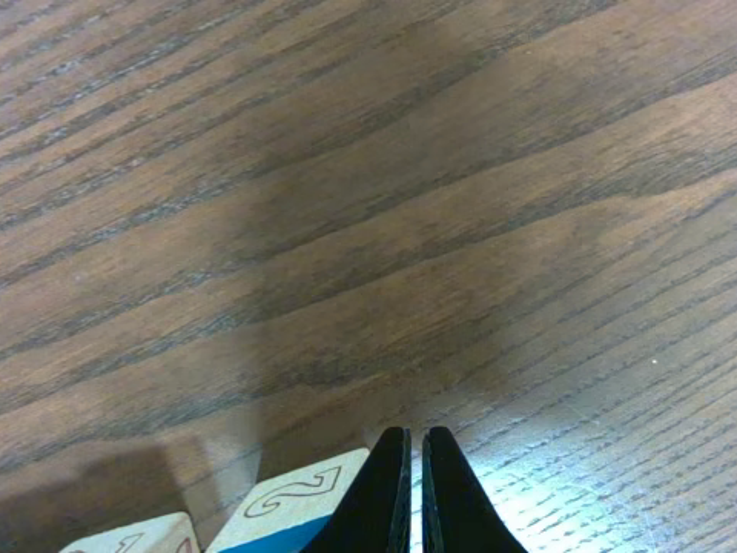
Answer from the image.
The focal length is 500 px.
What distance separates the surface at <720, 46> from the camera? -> ~108mm
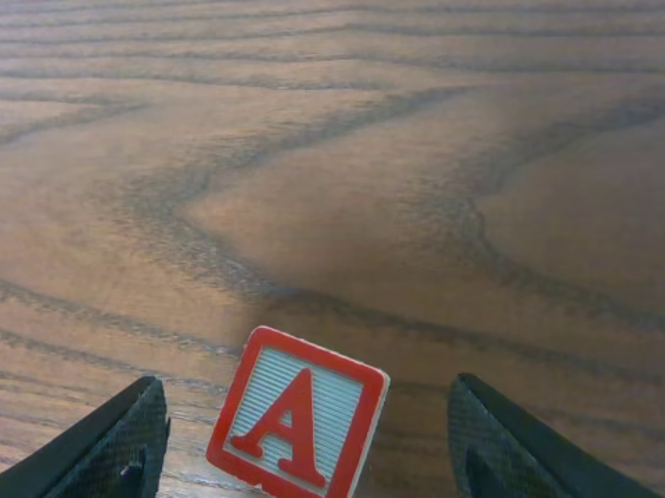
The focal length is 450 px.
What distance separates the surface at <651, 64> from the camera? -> ~132mm
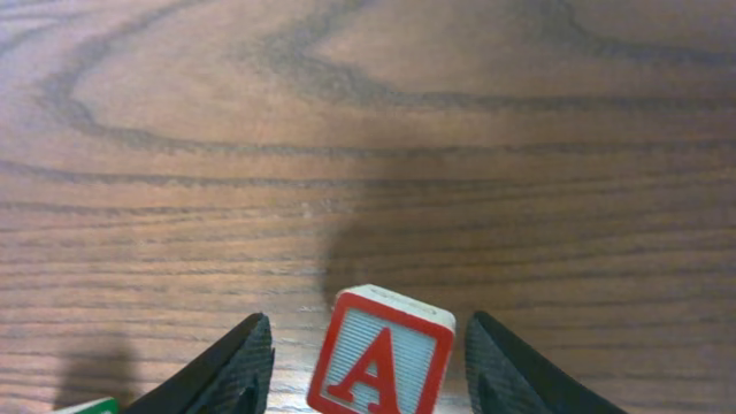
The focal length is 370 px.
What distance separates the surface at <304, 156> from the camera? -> ~134mm
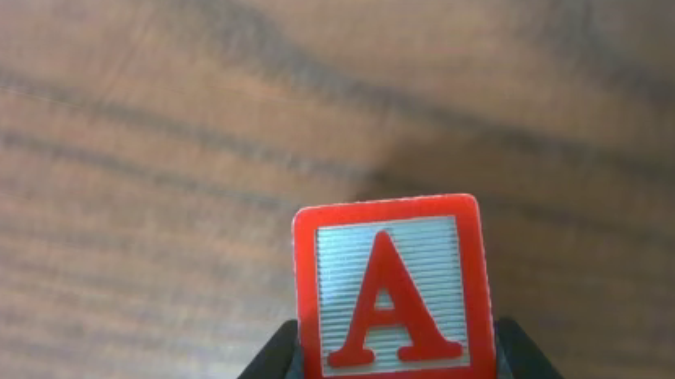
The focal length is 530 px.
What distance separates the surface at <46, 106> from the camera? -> ~136mm
